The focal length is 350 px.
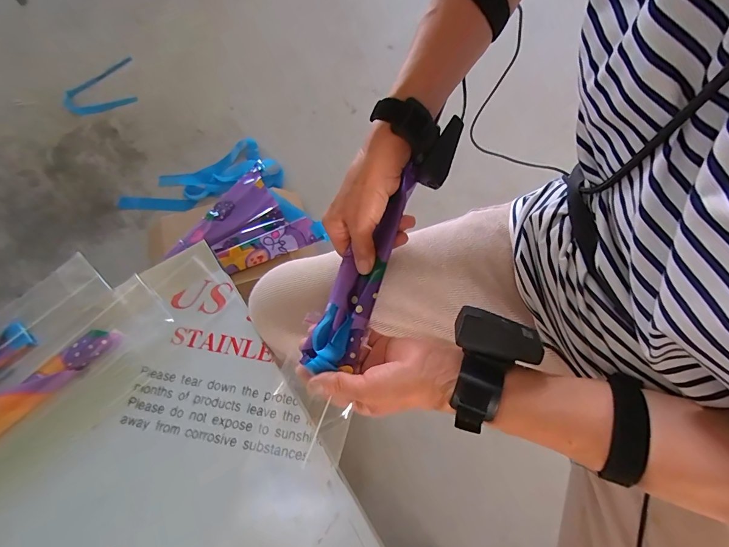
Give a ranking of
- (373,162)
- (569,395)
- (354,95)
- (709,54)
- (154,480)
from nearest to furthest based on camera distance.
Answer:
(709,54), (569,395), (373,162), (154,480), (354,95)

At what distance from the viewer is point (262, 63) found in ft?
4.662

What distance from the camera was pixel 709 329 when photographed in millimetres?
176

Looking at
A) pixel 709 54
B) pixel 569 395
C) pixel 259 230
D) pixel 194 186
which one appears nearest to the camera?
pixel 709 54

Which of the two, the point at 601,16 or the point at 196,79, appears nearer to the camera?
the point at 601,16

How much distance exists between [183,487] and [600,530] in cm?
43.2

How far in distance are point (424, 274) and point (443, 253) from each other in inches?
1.31

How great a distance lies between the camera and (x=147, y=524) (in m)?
0.380

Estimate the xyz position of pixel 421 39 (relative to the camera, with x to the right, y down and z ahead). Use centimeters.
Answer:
(5.1, -21.0, 31.8)

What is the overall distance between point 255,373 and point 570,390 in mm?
337

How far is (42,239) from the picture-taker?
1.045 metres

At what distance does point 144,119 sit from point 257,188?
2.047 ft

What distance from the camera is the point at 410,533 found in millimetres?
749

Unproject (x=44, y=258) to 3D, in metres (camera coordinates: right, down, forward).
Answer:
(-0.956, -0.045, 1.057)

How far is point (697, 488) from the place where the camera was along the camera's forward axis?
222mm

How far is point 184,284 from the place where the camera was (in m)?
0.480

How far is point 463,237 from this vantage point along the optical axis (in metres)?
0.415

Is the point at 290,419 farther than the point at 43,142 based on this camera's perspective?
No

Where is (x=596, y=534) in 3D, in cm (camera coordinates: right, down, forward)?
(22.5, 25.3, 34.3)

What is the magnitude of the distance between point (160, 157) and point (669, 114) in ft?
4.131

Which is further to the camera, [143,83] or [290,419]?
[143,83]

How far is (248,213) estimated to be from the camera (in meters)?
0.961

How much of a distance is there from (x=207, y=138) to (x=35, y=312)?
0.845m
